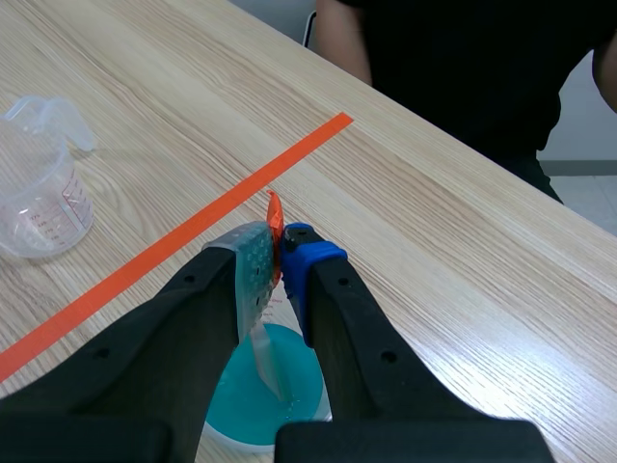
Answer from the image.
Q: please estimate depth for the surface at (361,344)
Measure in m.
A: The depth at the surface at (361,344) is 0.068 m.
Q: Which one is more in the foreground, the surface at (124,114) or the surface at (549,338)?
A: Between the surface at (124,114) and the surface at (549,338), the one closer to the camera is the surface at (549,338).
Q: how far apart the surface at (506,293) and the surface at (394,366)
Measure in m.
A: Taking depth into account, the surface at (506,293) and the surface at (394,366) are 0.314 m apart.
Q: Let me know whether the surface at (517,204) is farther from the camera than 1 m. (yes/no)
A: no
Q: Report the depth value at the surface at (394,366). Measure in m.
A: The surface at (394,366) sits 0.064 m from the camera.
